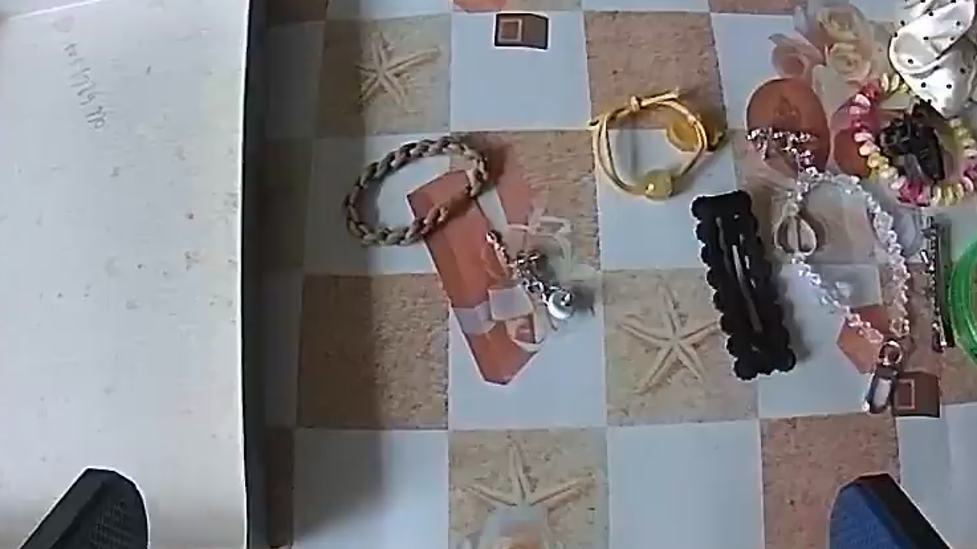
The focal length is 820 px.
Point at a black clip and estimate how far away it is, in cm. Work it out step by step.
Location: (748, 299)
Edges: (720, 194), (772, 373)
Apparent size = √((772 - 720)² + (373 - 194)²) = 186 px
True size ≈ 7.9 cm
Depth = focal length · true size / apparent size = 820 · 7.9 / 186 = 34.8 cm
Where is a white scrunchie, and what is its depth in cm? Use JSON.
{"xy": [967, 47], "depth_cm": 33.6}
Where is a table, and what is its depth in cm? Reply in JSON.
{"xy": [741, 531], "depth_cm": 30.3}
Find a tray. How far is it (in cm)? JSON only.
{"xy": [78, 265], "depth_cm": 34.3}
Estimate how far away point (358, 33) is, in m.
0.387
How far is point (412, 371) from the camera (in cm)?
33.1
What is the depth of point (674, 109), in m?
0.366
